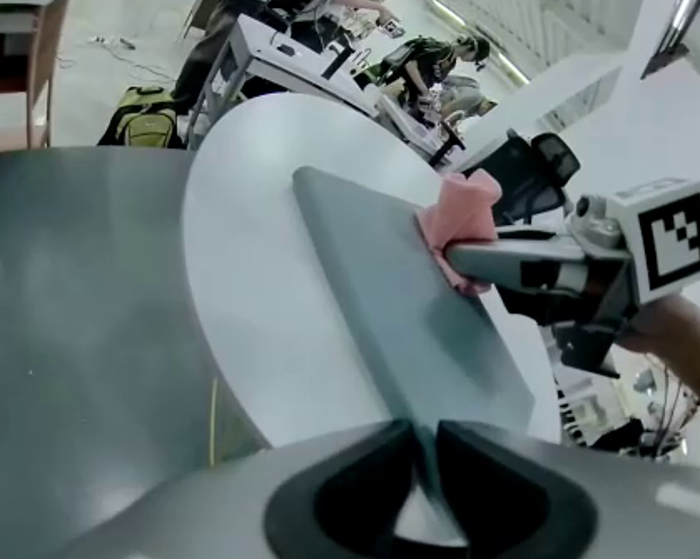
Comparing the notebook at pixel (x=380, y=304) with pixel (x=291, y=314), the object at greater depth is the notebook at pixel (x=380, y=304).
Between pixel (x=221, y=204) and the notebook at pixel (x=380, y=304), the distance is 3.6 inches.
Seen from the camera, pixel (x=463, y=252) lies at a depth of 7.0 inches.
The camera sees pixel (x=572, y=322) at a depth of 5.7 inches.
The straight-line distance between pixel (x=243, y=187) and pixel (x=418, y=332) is 4.9 inches.
